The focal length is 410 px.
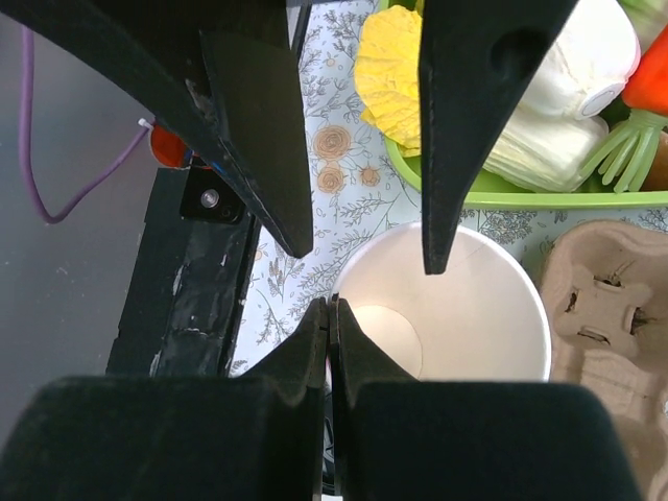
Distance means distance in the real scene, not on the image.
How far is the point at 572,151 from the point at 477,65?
0.892ft

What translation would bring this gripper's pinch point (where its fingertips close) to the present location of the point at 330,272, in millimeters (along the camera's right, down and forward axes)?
(-2, -2, 235)

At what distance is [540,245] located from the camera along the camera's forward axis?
351 millimetres

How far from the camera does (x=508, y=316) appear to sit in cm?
16.7

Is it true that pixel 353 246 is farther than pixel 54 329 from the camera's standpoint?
No

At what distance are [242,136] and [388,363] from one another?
0.063 m

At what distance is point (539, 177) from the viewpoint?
0.310 meters

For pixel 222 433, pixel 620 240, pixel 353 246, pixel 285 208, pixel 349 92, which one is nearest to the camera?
pixel 222 433

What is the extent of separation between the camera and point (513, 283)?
0.163m

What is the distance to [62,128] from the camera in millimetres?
504

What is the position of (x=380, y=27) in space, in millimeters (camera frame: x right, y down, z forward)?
(33, -161, 289)

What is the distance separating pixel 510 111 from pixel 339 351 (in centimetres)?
6.1

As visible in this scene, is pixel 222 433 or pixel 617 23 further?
pixel 617 23

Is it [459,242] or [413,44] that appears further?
[413,44]

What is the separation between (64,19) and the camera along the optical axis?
2.68 inches

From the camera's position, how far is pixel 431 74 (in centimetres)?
6.9

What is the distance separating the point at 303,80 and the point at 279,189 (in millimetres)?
365

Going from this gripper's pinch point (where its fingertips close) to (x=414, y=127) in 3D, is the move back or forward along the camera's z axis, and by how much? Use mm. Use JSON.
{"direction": "forward", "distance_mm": 158}

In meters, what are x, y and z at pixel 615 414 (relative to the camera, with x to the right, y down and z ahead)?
(0.174, 0.099, 0.251)

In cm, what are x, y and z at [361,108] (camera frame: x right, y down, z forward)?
(2.8, -15.1, 41.9)

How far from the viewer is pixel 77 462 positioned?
3.0 cm

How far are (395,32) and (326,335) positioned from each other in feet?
0.849

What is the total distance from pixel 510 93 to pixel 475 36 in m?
0.013

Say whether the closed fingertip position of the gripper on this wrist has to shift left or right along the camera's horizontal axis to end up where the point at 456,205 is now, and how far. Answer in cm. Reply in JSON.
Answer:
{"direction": "right", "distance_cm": 3.0}

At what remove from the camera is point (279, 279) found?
0.393 meters

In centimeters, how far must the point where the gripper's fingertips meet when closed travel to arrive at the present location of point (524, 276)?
7.7

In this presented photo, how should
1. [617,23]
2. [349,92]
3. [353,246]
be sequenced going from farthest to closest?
[349,92] → [353,246] → [617,23]
